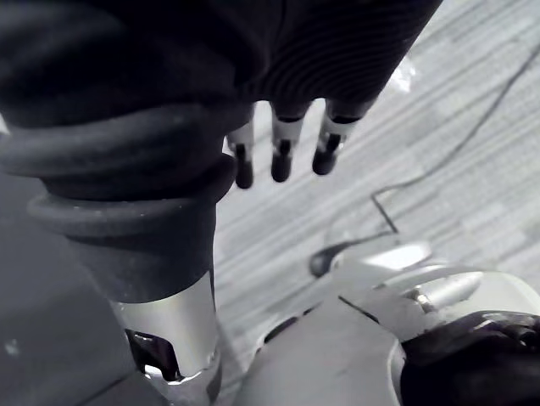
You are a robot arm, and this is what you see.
The actual distance between the spot at pixel 273,205 and the spot at pixel 14,288 is close to 46 centimeters.
The spot at pixel 275,313 sits 57 centimeters from the camera.
The estimated depth of the spot at pixel 361,333 from the camera is 14 centimeters.
A straight line from the spot at pixel 443,339 to the spot at pixel 361,333 would be 5 centimeters long.
In the depth comparison of the spot at pixel 502,334 and the spot at pixel 273,205, the closer one is the spot at pixel 502,334.
